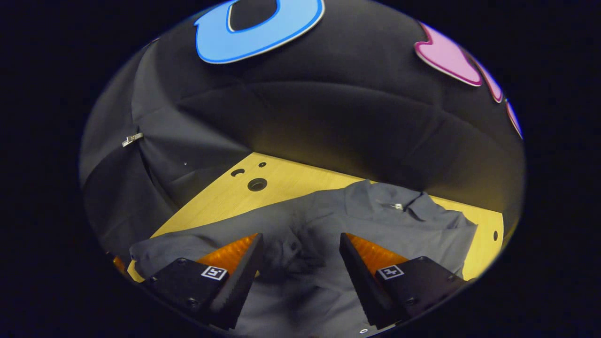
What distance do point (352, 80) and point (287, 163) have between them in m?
0.327

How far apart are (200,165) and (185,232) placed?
40.6 centimetres

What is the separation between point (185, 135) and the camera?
0.408m

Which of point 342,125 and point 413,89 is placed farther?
point 342,125

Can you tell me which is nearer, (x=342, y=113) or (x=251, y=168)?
(x=342, y=113)

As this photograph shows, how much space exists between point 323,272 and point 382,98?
12.16 inches

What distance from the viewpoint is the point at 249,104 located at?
11.30 inches

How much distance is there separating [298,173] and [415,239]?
345 mm

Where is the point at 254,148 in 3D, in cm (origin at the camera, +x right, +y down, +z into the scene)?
(-15.0, -9.1, 46.1)

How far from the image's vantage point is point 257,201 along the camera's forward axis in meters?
0.351

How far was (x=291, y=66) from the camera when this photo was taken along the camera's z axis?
179 mm

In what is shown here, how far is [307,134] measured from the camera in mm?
316

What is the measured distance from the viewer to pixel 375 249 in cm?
10.1

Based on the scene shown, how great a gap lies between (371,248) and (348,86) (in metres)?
0.229

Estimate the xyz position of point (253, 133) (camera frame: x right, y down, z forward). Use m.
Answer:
(-0.129, -0.123, 0.381)

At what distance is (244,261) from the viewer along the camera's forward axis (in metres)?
0.088

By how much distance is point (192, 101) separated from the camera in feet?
0.961

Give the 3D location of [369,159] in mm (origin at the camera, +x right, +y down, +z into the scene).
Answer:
(149, -33, 303)

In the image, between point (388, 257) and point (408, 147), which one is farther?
point (408, 147)

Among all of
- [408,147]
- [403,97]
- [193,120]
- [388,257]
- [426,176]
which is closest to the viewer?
[388,257]

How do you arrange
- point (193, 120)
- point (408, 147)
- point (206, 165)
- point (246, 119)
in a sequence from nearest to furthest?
point (408, 147) → point (246, 119) → point (193, 120) → point (206, 165)

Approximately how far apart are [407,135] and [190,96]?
521 mm

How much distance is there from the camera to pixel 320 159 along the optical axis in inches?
14.94
